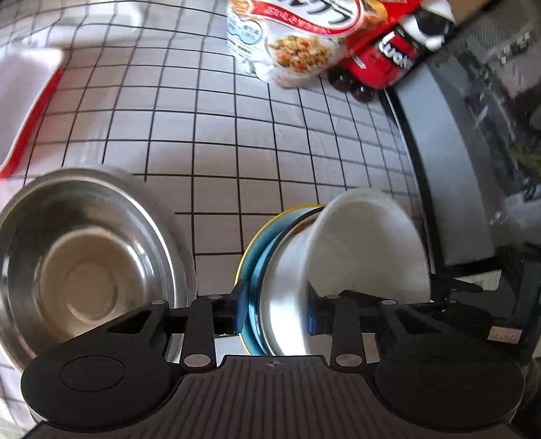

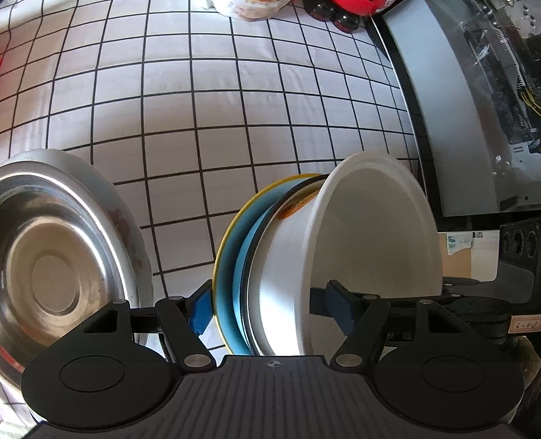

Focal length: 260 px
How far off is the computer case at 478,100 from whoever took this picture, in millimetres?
208
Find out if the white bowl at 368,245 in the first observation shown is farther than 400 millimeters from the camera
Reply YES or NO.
NO
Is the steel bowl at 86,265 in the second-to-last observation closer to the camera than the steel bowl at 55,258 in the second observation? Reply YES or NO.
NO
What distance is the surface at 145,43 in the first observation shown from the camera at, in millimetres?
260
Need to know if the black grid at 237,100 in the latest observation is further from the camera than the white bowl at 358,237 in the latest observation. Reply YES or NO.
YES
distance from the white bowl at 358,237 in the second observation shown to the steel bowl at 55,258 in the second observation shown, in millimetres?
240
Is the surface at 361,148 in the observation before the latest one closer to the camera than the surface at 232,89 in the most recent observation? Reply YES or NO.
NO
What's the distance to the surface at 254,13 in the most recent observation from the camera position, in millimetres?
227
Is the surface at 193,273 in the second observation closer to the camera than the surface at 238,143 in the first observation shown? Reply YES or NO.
YES
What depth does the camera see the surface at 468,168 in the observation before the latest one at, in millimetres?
281
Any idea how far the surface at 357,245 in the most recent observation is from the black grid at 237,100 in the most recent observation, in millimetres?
172
